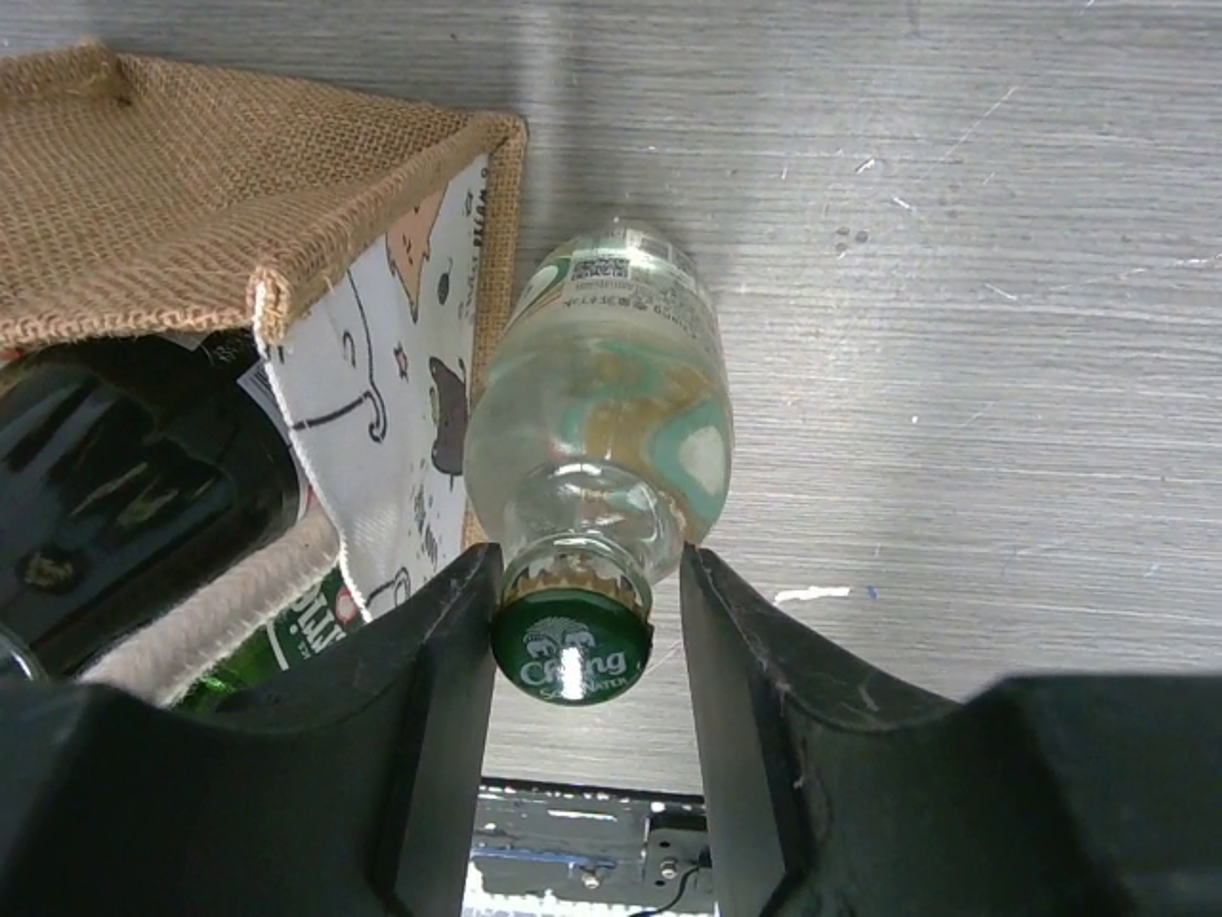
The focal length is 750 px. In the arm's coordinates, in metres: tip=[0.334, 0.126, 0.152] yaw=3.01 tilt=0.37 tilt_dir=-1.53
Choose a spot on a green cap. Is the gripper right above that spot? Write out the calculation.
Green cap: at (573, 648)
Spot straight below the gripper: (589, 557)
Error right in the image ≈ 0.000 m
Error up in the image ≈ 0.002 m
Image right, in the arm's axes = (cos(yaw), sin(yaw)) = (cos(3.01), sin(3.01)) = (-0.991, 0.131)
Image up, in the arm's axes = (-sin(yaw), cos(yaw)) = (-0.131, -0.991)
Move = error right × image right + error up × image up = 0.000 × (-0.991, 0.131) + 0.002 × (-0.131, -0.991) = (0.000, -0.002) m
Target = tip + move = (0.334, 0.126) + (0.000, -0.002) = (0.334, 0.124) m
Distance to move = √(0.000² + (-0.002)²) = 0.002 m
Lined up (within 0.02 m)? 0.002 < 0.02, so yes
